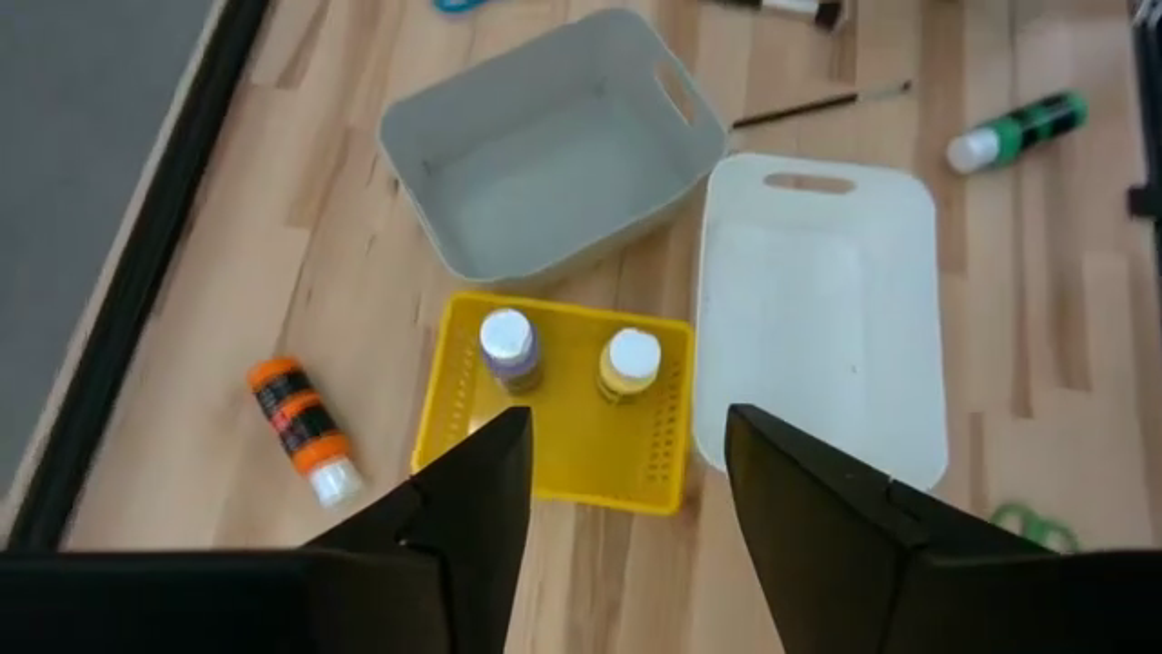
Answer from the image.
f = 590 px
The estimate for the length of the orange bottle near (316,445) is 10 centimeters.
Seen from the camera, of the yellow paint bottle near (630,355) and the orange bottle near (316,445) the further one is the orange bottle.
